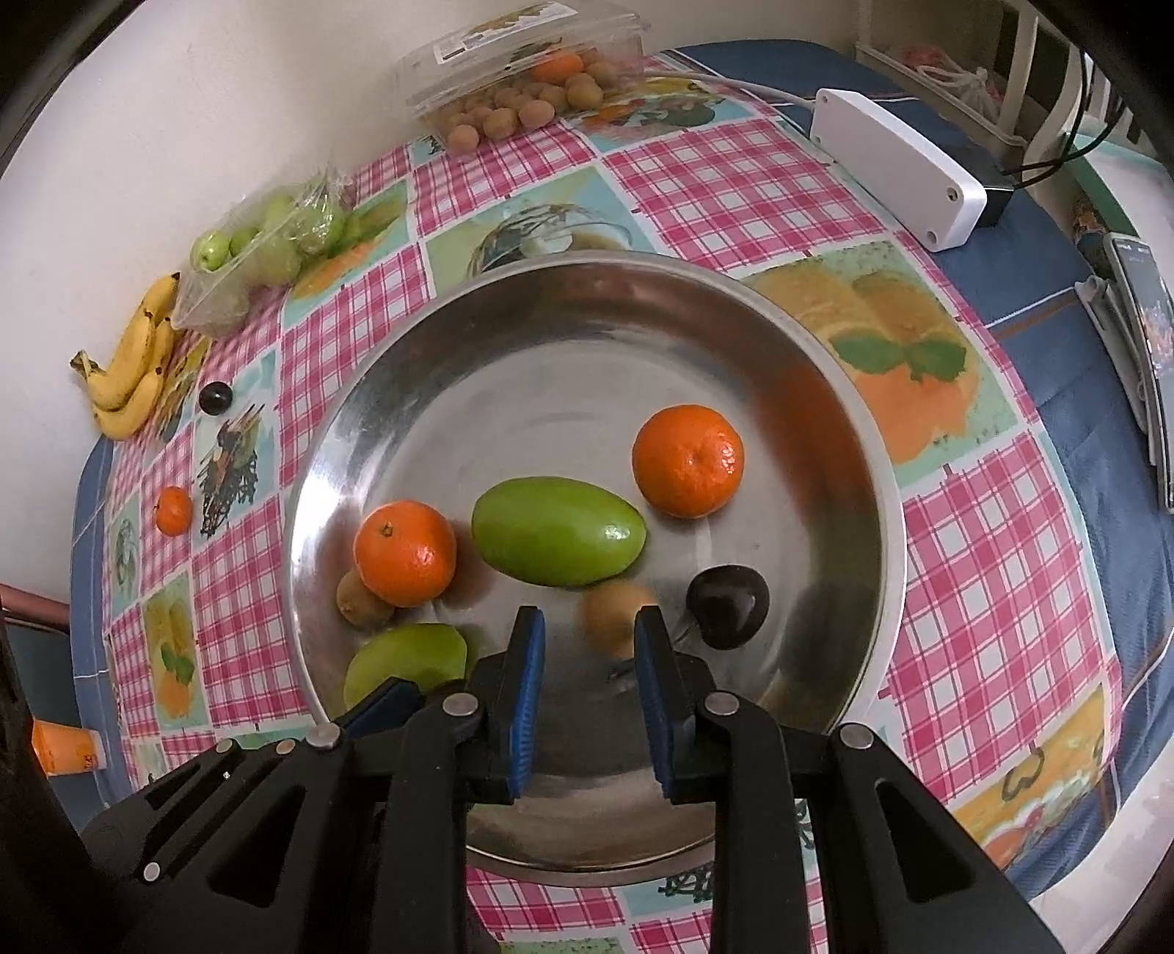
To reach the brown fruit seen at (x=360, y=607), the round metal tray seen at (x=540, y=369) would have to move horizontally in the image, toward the left.
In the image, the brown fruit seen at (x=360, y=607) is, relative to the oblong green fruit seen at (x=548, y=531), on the left.
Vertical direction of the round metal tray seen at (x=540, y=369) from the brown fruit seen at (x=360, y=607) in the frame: up
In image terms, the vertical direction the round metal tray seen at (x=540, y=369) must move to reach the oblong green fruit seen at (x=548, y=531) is down.
